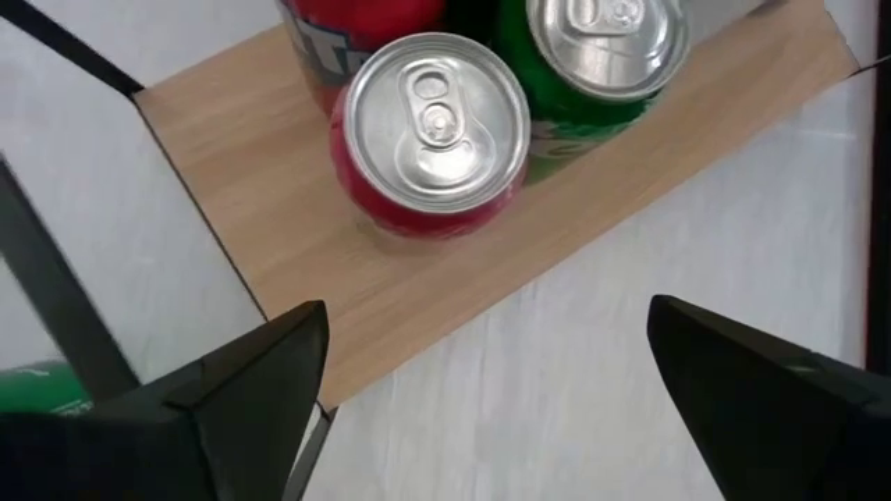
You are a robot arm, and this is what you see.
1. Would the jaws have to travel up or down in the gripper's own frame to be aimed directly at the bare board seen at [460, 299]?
down
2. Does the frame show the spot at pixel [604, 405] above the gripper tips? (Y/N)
N
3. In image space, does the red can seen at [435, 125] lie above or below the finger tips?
above
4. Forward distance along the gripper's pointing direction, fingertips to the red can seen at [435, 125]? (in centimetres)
approximately 4.3 centimetres
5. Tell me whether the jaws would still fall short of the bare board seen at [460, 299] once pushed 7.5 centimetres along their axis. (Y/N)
Y
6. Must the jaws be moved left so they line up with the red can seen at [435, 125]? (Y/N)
Y
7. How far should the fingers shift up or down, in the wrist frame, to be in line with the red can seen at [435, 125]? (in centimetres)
up 4.3 centimetres
